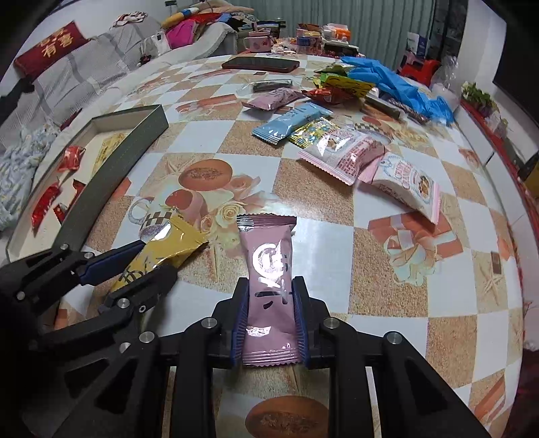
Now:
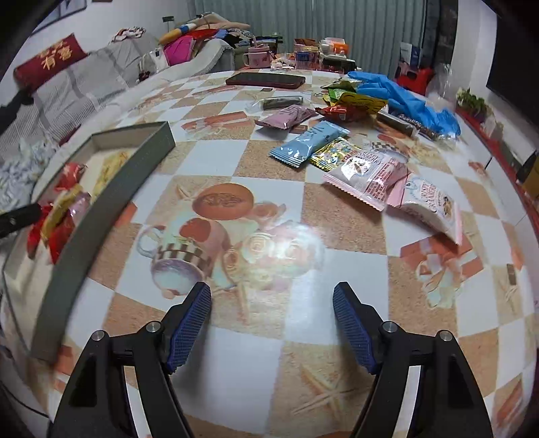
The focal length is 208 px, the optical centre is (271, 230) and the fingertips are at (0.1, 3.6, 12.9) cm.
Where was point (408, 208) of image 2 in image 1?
[381, 184]
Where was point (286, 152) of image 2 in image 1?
[267, 131]
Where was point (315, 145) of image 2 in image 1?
[295, 124]
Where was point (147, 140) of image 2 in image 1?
[141, 122]
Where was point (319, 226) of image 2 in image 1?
[289, 197]
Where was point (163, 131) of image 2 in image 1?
[156, 113]
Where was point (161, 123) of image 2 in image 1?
[156, 106]
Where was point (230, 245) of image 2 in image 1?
[207, 212]
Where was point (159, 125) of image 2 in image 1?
[154, 108]
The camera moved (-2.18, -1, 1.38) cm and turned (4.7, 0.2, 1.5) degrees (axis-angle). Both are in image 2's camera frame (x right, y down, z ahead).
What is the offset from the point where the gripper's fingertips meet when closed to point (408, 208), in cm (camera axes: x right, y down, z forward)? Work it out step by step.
Match in image 1: (381, 184)
Lens distortion: too large to triangulate
Depth ≈ 13.8 cm
Right of the camera ≈ 10.8 cm
Down from the camera ≈ -1.7 cm
Offset = (right, down, depth) − fingertips = (10.8, -1.7, 13.8) − (0.1, 3.6, 12.9) = (10.7, -5.3, 0.9) cm
If I closed now, would that point be between the fingertips? no
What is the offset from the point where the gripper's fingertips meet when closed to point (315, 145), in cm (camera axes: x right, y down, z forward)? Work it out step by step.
Match in image 1: (295, 124)
Lens distortion: too large to triangulate
Depth ≈ 18.4 cm
Right of the camera ≈ 4.2 cm
Down from the camera ≈ -8.1 cm
Offset = (right, down, depth) − fingertips = (4.2, -8.1, 18.4) − (0.1, 3.6, 12.9) = (4.1, -11.7, 5.5) cm
If I closed now, would that point be between the fingertips? no
